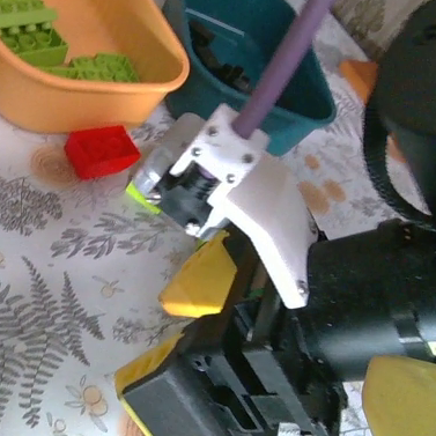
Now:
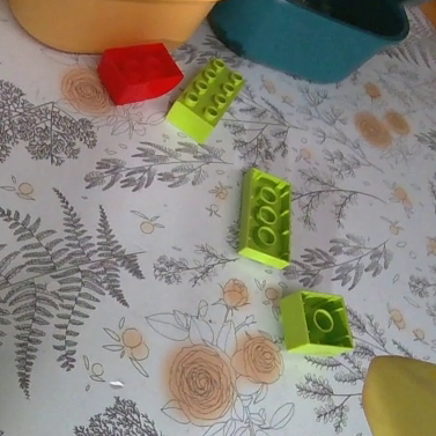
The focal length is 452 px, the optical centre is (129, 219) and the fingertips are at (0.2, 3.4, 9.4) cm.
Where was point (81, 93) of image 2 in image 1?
[49, 169]
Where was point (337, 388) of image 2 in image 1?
out of view
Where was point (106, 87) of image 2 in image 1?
[72, 163]
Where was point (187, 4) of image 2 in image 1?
[143, 94]
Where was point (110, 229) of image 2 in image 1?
[73, 294]
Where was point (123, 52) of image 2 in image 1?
[87, 134]
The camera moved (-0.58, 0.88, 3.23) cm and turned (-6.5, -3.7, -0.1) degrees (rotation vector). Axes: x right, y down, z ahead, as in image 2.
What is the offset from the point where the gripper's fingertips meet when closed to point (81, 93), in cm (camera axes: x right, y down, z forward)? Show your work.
Same point in image 1: (49, 169)
Lens distortion: small
Without the rotation = (49, 169) rotated by (6.5, 3.7, 0.1) degrees = (78, 117)
Parallax in y = 117 - 93 = 24 px
Pixels from centre = 117 - 219 = -102 px
Depth = (focal length * move down - pixels from centre * move ahead) / parallax = (452 * 0.88 - (-102) * 3.23) / 24 = (397.76 - (-329.46)) / 24 = 727.22 / 24 = 30.3 cm
Right of the camera = (x - centre x) * depth / focal length = (81 - 129) * 30.3 / 452 = -3.2 cm
Down from the camera = (y - centre y) * depth / focal length = (93 - 219) * 30.3 / 452 = -8.4 cm
From the fingertips = (right, down, depth) - fingertips = (-3.2, -8.4, 30.3) - (0.2, 3.4, 9.4) = (-3.4, -11.8, 20.9) cm
Between the fingers? no
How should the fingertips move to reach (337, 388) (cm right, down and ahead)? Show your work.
Same point in image 1: out of view, so can't triangulate
Depth ≈ 26.2 cm
Right of the camera = (x - centre x) * depth / focal length = (337 - 129) * 26.2 / 452 = 12.1 cm
Down from the camera = (y - centre y) * depth / focal length = (388 - 219) * 26.2 / 452 = 9.8 cm
From the fingertips = (right, down, depth) - fingertips = (12.1, 9.8, 26.2) - (0.2, 3.4, 9.4) = (11.9, 6.4, 16.8) cm
Between the fingers? no
